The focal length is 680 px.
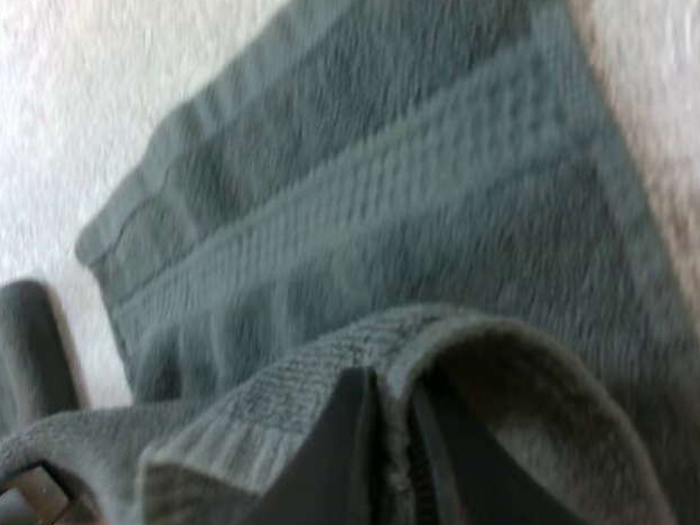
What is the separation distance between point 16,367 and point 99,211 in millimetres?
130

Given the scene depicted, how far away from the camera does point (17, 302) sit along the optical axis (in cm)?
39.6

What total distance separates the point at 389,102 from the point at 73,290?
248 mm

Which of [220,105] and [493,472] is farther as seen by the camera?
[220,105]

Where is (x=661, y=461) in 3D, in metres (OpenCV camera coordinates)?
(0.065, 0.042, 0.143)

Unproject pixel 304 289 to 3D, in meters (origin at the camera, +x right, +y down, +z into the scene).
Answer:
(-0.015, 0.009, 0.227)

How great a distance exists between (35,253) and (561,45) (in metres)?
0.34

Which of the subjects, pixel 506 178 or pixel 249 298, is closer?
pixel 506 178

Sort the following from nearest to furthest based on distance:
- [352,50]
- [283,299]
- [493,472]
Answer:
[493,472]
[352,50]
[283,299]

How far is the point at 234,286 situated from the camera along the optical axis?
0.853ft

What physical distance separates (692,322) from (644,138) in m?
0.04

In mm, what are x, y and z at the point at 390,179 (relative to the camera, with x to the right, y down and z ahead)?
(11, -23, 189)

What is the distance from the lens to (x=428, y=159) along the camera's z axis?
0.18 meters

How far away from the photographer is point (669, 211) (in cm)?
13.0

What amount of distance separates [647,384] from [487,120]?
0.223 feet

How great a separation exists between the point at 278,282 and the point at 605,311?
0.397 feet

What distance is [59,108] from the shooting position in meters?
0.34

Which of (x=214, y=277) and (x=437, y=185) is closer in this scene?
(x=437, y=185)

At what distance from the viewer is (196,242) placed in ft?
0.91

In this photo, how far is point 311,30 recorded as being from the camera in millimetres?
197

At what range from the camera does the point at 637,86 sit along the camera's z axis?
5.18 inches

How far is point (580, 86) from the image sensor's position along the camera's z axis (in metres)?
0.14

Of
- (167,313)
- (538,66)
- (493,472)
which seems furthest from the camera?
(167,313)
